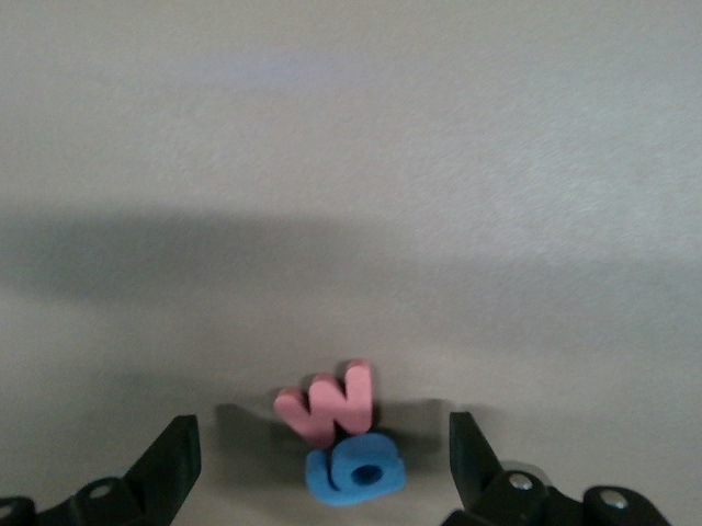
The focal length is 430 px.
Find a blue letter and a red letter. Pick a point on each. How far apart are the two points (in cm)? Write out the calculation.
Blue letter: at (353, 472), depth ≈ 15.2 cm
Red letter: at (327, 406), depth ≈ 15.1 cm
Gap across the image ≈ 2.6 cm
Depth gap = 15.2 − 15.1 = 0.1 cm
Total distance = √(gap across the image² + depth gap²) = √(2.6² + 0.1²) = 2.6 cm
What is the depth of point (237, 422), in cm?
16.0
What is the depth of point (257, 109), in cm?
14.9
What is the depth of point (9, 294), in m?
0.159
